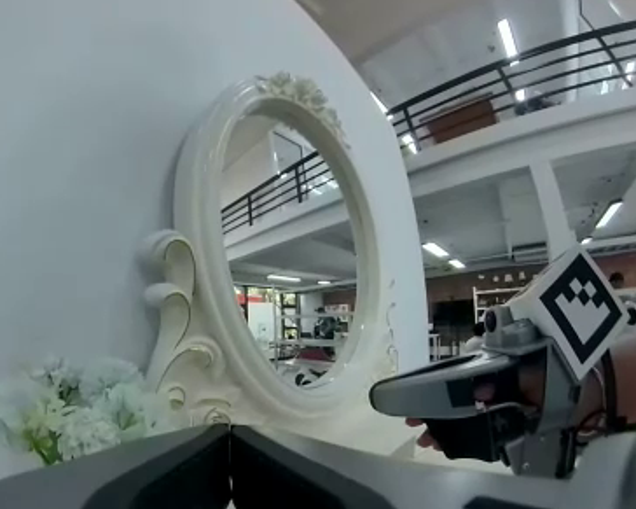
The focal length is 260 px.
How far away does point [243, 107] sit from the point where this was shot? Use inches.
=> 16.4 inches
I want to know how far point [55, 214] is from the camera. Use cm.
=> 20.3 centimetres
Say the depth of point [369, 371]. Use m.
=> 0.572 metres
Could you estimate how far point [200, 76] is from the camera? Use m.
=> 0.422 metres
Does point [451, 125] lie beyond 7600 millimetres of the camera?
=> no
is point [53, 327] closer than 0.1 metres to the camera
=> no
